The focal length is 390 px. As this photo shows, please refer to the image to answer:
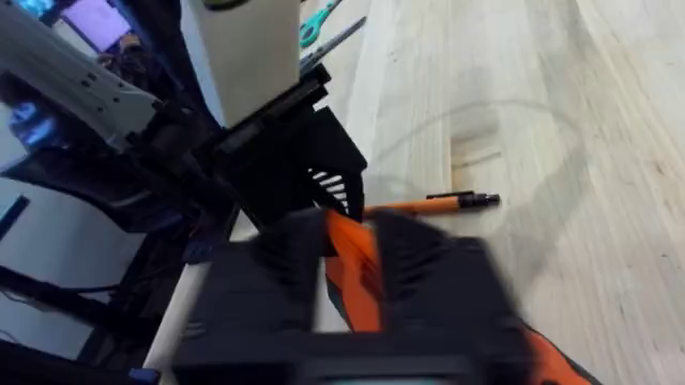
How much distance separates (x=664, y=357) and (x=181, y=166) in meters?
0.455

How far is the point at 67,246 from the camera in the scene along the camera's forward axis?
177.6 cm

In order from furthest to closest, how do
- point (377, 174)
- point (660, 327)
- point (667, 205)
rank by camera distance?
point (377, 174), point (667, 205), point (660, 327)

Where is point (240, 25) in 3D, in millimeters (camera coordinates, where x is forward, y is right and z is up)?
(167, -46, 69)

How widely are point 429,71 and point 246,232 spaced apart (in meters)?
0.297

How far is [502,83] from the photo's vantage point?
39.4 cm

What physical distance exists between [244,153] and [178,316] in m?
0.317

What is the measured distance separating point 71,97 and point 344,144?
313 mm

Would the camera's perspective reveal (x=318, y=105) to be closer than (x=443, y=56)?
No

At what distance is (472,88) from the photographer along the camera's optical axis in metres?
0.414

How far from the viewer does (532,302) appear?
262 mm

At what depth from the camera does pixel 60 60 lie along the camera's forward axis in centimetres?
38.2

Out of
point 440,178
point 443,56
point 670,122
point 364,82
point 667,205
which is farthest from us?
point 364,82

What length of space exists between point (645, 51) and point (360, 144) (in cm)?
27.7

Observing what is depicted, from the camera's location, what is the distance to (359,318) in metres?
0.272

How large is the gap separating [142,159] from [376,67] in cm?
31.9

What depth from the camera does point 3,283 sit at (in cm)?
124.7

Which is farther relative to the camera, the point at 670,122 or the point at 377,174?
the point at 377,174

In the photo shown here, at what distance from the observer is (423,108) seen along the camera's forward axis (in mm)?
439

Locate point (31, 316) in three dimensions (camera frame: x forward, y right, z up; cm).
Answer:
(164.8, -133.1, -54.7)

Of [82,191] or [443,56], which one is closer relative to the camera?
[443,56]

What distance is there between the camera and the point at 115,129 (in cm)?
42.7

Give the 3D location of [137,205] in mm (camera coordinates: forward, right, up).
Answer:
(1755, -941, -87)
